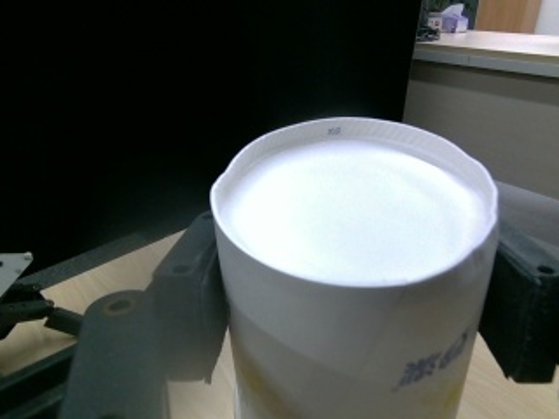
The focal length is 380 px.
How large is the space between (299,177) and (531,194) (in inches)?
75.73

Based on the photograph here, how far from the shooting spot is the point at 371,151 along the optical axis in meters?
0.09

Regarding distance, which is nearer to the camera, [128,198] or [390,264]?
[390,264]

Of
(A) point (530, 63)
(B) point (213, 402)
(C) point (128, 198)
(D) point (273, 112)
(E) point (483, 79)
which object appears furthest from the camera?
(E) point (483, 79)

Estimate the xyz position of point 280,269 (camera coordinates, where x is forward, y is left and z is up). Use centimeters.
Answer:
(6.2, 0.0, -1.0)

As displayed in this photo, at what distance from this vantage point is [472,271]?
0.210 ft

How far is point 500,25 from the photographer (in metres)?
2.01

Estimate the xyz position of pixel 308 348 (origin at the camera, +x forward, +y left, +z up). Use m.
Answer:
(0.066, -0.005, -0.024)

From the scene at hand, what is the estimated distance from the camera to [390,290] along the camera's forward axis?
0.06 meters

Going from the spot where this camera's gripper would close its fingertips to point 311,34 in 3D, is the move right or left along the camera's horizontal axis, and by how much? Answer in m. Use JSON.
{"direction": "right", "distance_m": 0.068}

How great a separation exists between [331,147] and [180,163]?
83.9 centimetres

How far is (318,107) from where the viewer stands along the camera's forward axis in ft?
3.62

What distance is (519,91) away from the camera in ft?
4.46

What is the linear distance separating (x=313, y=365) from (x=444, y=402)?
1.20 inches

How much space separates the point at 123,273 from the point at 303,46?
0.74m

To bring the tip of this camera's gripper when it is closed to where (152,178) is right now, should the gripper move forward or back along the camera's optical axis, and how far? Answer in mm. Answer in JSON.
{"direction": "forward", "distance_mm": 751}

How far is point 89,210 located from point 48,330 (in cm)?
40.6

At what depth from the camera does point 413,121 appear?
179.8 cm

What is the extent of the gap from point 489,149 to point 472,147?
7.8 cm

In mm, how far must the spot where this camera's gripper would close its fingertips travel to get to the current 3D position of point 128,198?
805

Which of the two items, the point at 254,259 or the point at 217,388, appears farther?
the point at 217,388

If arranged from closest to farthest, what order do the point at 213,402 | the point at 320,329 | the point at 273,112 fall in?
1. the point at 320,329
2. the point at 213,402
3. the point at 273,112

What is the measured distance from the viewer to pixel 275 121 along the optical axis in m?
1.02

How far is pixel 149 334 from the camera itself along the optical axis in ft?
0.20

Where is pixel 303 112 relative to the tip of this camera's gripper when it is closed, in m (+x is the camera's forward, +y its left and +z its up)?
(0.964, -0.050, 0.281)

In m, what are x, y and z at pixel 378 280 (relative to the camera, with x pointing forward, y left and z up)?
(0.059, -0.016, -0.011)

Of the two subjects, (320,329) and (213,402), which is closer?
(320,329)
